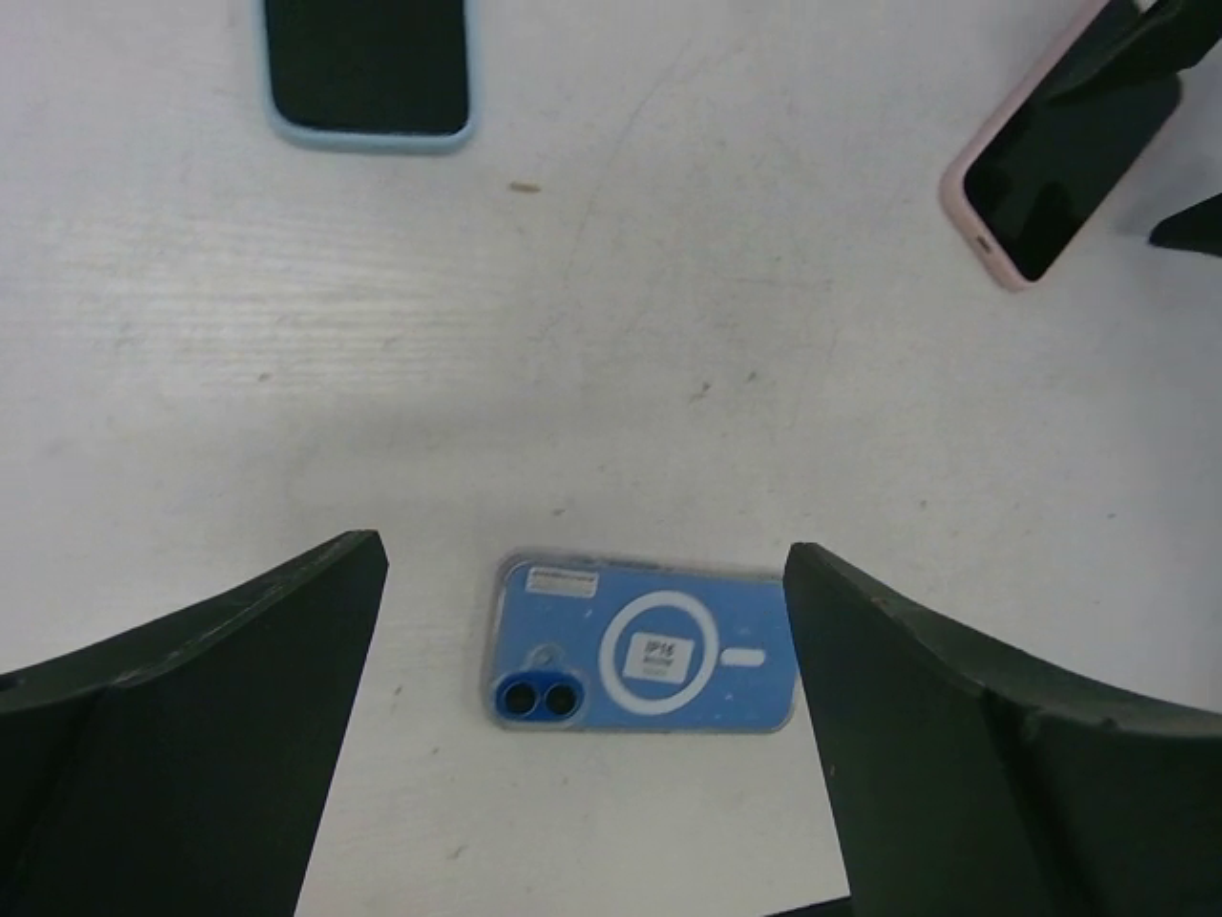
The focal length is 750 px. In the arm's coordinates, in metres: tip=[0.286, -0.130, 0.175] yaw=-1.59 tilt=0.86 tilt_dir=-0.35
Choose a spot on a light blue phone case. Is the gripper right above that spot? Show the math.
Light blue phone case: pixel (340, 142)
Spot straight below the gripper: (459, 475)
Gap right in the image ≈ -0.042 m
Gap up in the image ≈ 0.123 m
Image right, in the arm's axes = (cos(yaw), sin(yaw)) = (cos(-1.59), sin(-1.59)) = (-0.019, -1.000)
Image up, in the arm's axes = (-sin(yaw), cos(yaw)) = (1.000, -0.019)
Move = gap right × image right + gap up × image up = -0.042 × (-0.019, -1.000) + 0.123 × (1.000, -0.019) = (0.124, 0.040) m
Target = tip + move = (0.286, -0.130) + (0.124, 0.040) = (0.410, -0.090) m
Length of the move = √(0.124² + 0.040²) = 0.130 m
Lined up (within 0.02 m)? 0.130 ≥ 0.02, so no
